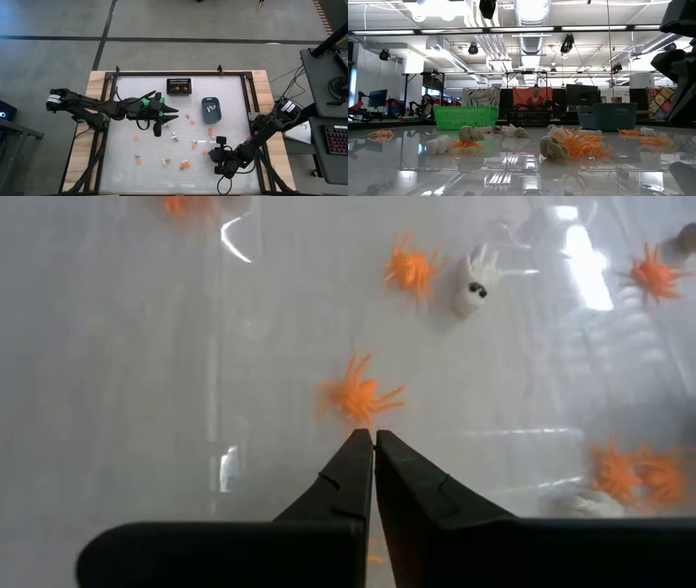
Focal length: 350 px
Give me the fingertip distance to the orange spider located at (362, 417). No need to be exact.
That's about 0.03 m.
